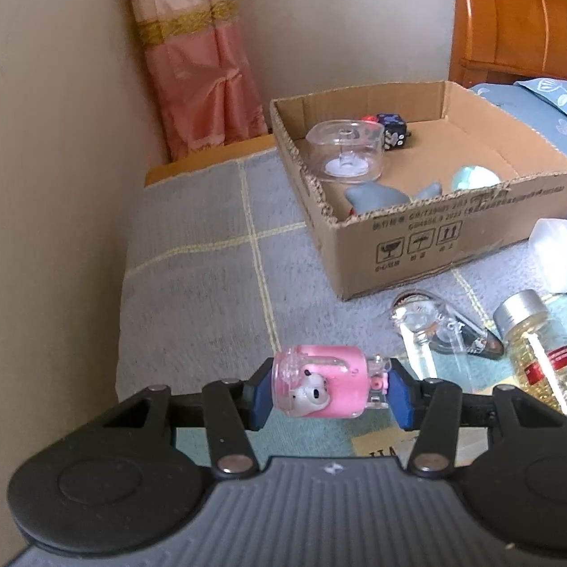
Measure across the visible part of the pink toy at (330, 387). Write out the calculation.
Real size: about 3.0 cm
Endpoints: (330, 417), (331, 346)
Size in pixels = sqrt((331 - 330)^2 + (417 - 346)^2) = 71 px
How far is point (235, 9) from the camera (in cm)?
53.2
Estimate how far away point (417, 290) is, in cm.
25.4
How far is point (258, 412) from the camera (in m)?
0.100
